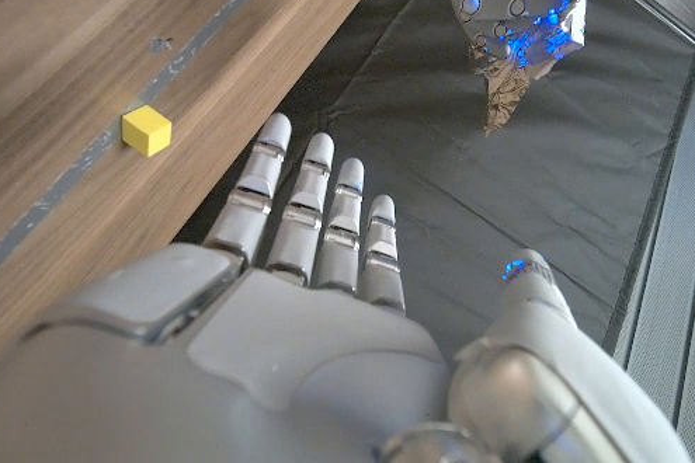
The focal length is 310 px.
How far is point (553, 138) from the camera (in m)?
0.734
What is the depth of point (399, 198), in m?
0.612
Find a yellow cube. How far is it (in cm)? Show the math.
Pixel: (145, 125)
Endpoints: (134, 148), (157, 113)
Size in pixels = √((157 − 134)² + (148 − 113)²) = 42 px
Physical size ≈ 3.4 cm
Depth = focal length × physical size ÷ size in pixels = 310 × 3.4 ÷ 42 = 25.1 cm
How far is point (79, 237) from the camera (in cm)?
29.2
